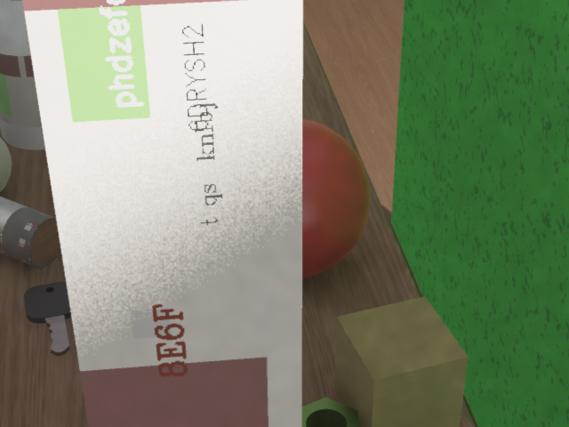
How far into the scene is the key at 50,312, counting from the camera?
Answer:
Around 50.3 centimetres
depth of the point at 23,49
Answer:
Around 59.2 centimetres
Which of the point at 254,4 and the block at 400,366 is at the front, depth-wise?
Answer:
The point at 254,4
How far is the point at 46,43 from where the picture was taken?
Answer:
Around 20.2 centimetres
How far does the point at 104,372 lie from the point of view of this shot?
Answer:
Around 24.9 centimetres
